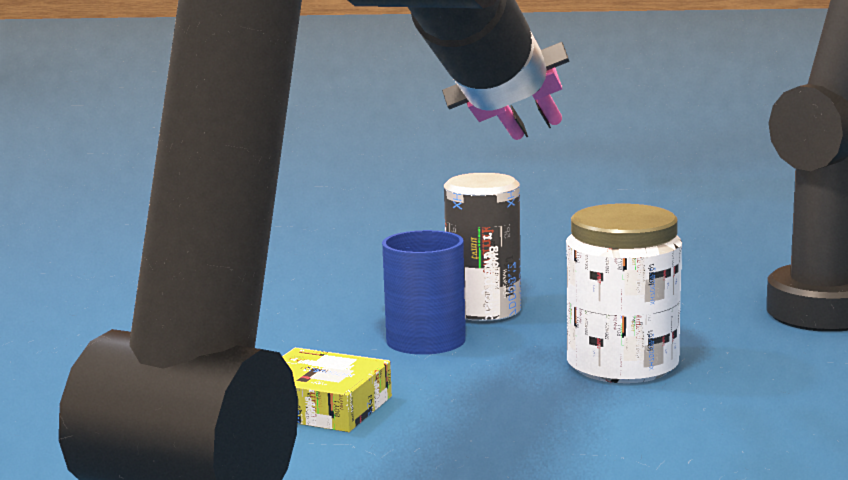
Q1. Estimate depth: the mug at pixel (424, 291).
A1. 108.5 centimeters

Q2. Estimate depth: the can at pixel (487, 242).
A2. 114.3 centimeters

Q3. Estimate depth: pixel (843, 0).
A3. 105.3 centimeters

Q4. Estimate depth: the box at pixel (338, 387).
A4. 95.9 centimeters

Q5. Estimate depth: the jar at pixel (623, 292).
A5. 100.1 centimeters

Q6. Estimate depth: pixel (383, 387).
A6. 100.1 centimeters

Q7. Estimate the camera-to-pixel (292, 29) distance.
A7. 57.9 centimeters

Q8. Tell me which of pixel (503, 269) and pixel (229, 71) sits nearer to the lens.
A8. pixel (229, 71)

